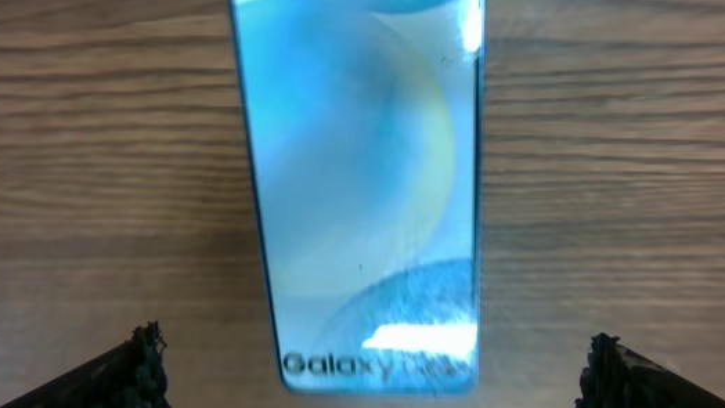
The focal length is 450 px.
- What is the depth value of the spot at (x=667, y=356)?
- The range from the camera to the spot at (x=667, y=356) is 6.5 inches.
- What is the range offset of the spot at (x=79, y=186) behind the spot at (x=635, y=31)?
- The front-to-back separation from the spot at (x=635, y=31) back to the spot at (x=79, y=186) is 1.4 inches.
- Estimate the distance from the camera to the spot at (x=547, y=231).
- The depth of the spot at (x=547, y=231) is 6.1 inches.
- How far is the spot at (x=186, y=213) from me, looking through this camera?
- Measured from the camera, the spot at (x=186, y=213) is 6.6 inches away.
- From the camera, how far is the spot at (x=699, y=190)?
- Looking through the camera, the spot at (x=699, y=190) is about 5.7 inches away.
